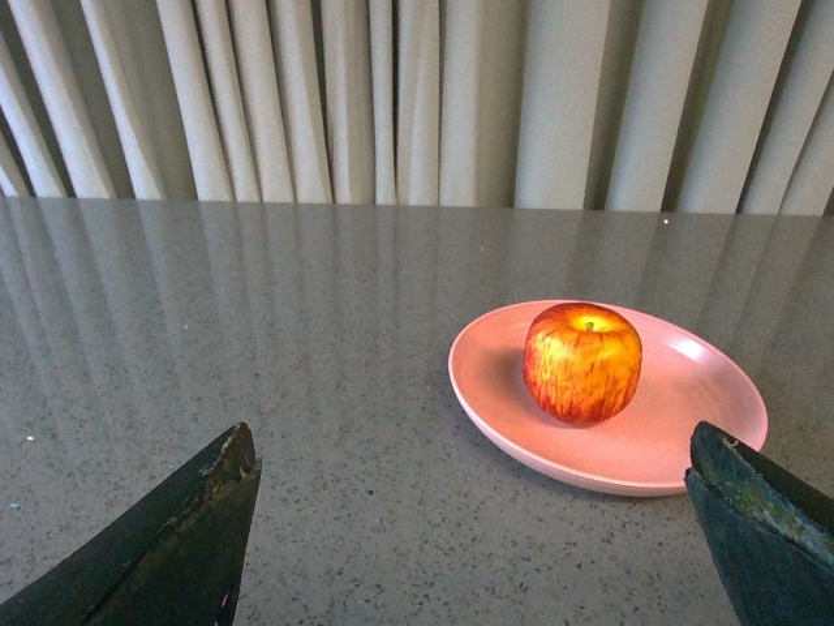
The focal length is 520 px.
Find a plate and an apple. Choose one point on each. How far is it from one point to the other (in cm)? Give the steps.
Plate: at (635, 453), depth ≈ 30.9 cm
Apple: at (583, 348), depth ≈ 29.1 cm
Difference across the image ≈ 7.3 cm
Depth difference = 30.9 − 29.1 = 1.8 cm
Total distance = √(difference across the image² + depth difference²) = √(7.3² + 1.8²) = 7.5 cm
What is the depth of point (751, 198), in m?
0.72
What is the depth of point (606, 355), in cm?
28.9
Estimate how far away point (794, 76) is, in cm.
63.5
